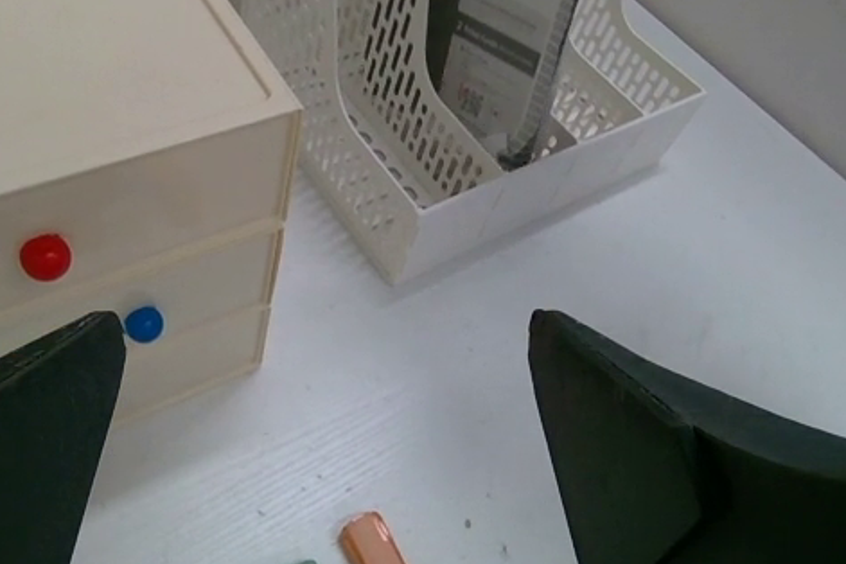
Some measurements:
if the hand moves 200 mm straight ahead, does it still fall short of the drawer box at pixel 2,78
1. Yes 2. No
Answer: 2.
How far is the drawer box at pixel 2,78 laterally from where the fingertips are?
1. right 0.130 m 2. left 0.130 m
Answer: 2.
